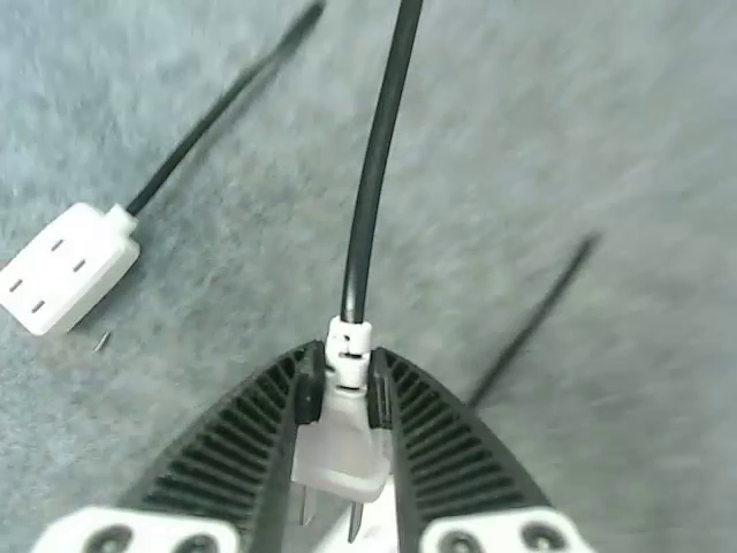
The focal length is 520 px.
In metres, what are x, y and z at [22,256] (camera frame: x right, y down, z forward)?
(-0.141, -0.008, 0.205)

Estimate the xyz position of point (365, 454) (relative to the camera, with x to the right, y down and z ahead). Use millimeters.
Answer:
(-3, 42, 124)

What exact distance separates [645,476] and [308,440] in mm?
172

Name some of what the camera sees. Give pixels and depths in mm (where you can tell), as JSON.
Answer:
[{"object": "plug", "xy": [340, 442], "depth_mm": 124}, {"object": "stiff cord", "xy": [374, 173]}]

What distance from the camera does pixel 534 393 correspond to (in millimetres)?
228

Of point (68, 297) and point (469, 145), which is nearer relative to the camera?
point (68, 297)

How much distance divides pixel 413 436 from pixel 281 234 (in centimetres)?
14.7

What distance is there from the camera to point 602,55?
0.244 m

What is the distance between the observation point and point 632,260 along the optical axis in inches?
9.30

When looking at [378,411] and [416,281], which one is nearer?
[378,411]

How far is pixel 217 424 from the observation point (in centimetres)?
9.6

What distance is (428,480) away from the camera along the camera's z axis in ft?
0.294

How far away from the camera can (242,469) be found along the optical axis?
0.087 metres

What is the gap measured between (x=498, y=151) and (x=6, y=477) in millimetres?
253

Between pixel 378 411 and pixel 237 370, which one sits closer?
pixel 378 411

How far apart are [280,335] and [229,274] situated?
0.035 m

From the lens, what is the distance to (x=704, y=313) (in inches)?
9.26

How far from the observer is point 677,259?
237 millimetres
